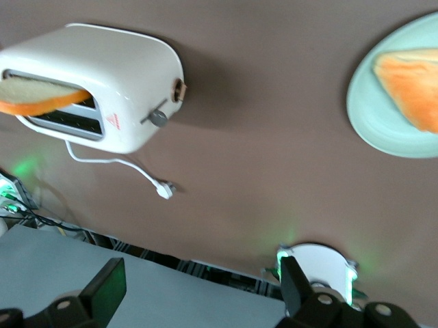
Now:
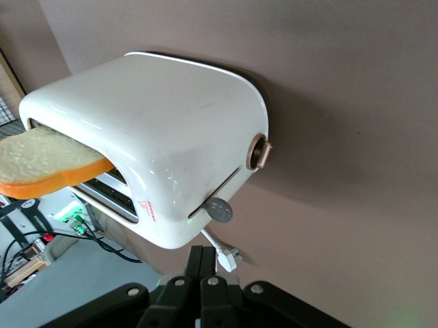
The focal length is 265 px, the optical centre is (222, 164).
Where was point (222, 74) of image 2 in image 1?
[148, 39]
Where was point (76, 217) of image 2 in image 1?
[7, 196]
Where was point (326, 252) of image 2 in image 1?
[231, 162]
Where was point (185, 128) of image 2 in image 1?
[132, 68]
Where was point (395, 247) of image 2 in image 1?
[267, 146]
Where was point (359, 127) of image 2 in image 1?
[235, 70]
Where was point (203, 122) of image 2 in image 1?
[142, 66]
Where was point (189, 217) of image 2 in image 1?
[141, 123]
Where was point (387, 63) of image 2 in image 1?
[242, 30]
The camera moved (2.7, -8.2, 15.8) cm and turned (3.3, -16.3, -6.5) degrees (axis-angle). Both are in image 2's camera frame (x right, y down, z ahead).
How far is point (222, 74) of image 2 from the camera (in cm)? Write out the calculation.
In image 1: (148, 39)
Lens distortion: small
Corrected for the turn = (148, 39) rotated by (-3.3, 16.3, 6.5) degrees = (239, 58)
Shift in x = 239 - 222 = 17 px
Pixels from centre = 239 - 222 = 17 px
Depth = (focal length * move right - pixels from centre * move ahead) / shift = (265 * 2.7 - 17 * 15.8) / 17 = (715.5 - 268.6) / 17 = 446.9 / 17 = 26.3 cm
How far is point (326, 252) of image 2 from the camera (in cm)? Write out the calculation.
In image 1: (231, 162)
Lens distortion: small
Corrected for the turn = (231, 162) rotated by (-3.3, 16.3, 6.5) degrees = (309, 183)
Shift in y = 183 - 252 = -69 px
Pixels from centre = 183 - 164 = 19 px
Depth = (focal length * move down - pixels from centre * move ahead) / shift = (265 * (-8.2) - 19 * 15.8) / (-69) = (-2173 - 300.2) / (-69) = -2473.2 / (-69) = 35.8 cm
